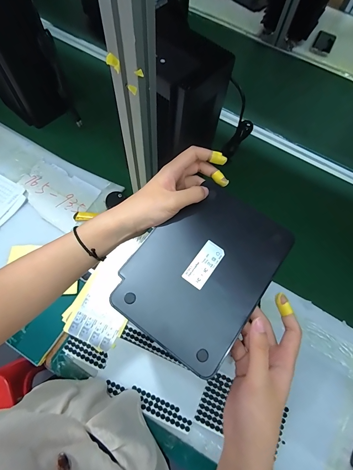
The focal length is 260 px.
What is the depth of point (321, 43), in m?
0.986
